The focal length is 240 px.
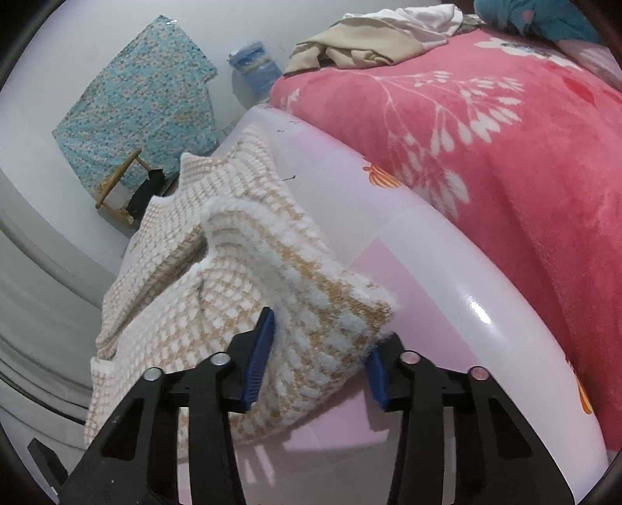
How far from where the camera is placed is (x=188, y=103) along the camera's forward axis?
42.37 inches

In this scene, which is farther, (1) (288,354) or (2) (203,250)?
(2) (203,250)

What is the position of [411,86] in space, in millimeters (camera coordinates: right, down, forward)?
(89, -157, 170)

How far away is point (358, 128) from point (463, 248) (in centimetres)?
15.9

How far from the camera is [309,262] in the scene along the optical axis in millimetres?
104

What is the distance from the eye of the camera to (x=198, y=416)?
48mm

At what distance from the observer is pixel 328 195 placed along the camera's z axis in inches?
6.43

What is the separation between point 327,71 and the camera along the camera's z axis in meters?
0.305

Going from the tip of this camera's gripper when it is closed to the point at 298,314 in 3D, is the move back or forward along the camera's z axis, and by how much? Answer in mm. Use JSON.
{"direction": "back", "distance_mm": 30}

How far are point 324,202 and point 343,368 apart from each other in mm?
110

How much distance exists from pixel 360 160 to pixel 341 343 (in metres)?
0.148

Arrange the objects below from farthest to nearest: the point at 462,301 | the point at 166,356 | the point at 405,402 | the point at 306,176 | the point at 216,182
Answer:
the point at 216,182 → the point at 306,176 → the point at 166,356 → the point at 462,301 → the point at 405,402

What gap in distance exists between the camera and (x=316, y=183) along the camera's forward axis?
17.8 centimetres

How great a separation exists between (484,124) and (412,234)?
9.2 cm

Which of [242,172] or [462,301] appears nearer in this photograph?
[462,301]

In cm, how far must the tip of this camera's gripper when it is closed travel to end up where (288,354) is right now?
3.5

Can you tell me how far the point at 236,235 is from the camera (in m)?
0.149

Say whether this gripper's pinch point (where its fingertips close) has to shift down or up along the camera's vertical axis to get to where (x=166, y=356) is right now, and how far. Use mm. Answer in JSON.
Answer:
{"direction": "down", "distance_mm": 36}

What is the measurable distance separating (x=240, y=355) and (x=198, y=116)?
155.1cm

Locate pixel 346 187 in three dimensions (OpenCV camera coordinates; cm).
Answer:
(2.1, -4.7, 16.1)

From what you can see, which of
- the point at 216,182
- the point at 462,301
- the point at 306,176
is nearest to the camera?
the point at 462,301

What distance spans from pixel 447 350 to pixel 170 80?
163.7cm

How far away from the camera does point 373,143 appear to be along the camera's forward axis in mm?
189

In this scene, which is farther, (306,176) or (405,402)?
(306,176)

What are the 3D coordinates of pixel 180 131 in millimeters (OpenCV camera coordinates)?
(-828, -762, 1158)

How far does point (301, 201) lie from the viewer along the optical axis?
17.4 cm

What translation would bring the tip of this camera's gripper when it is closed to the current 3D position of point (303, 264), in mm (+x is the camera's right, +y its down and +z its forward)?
(-6, -33, -25)
